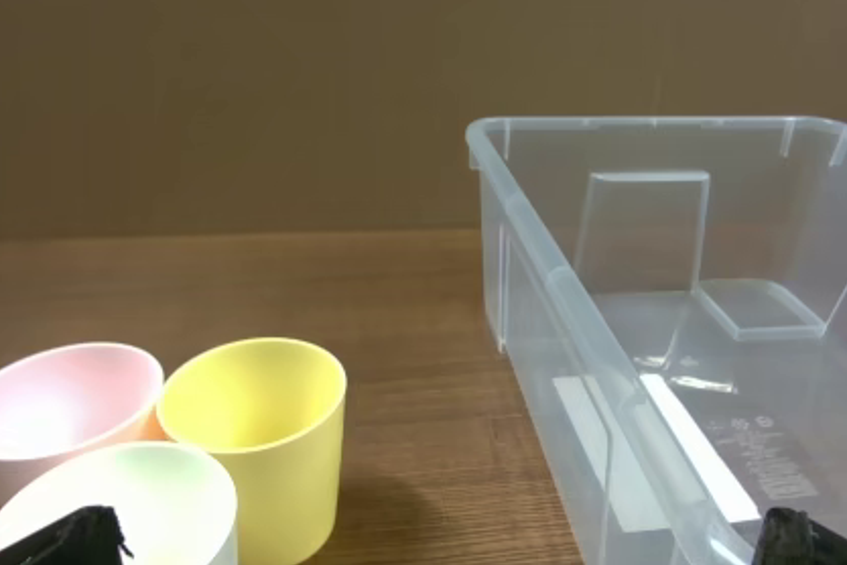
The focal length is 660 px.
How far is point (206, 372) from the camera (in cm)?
29.4
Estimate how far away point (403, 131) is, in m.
0.572
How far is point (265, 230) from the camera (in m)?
0.605
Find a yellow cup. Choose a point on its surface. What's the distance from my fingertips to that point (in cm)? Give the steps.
Where the fingertips would meet: at (435, 540), depth ≈ 9.5 cm
Yellow cup: at (252, 399), depth ≈ 31.4 cm
Forward = object depth - fingertip depth = 31.4 - 9.5 = 21.9 cm
Right of the fingertips ≈ -8.9 cm
Down from the fingertips ≈ 1.0 cm
Straight-line distance = √(forward² + right² + down²) = √(21.9² + (-8.9)² + 1.0²) = 23.7 cm
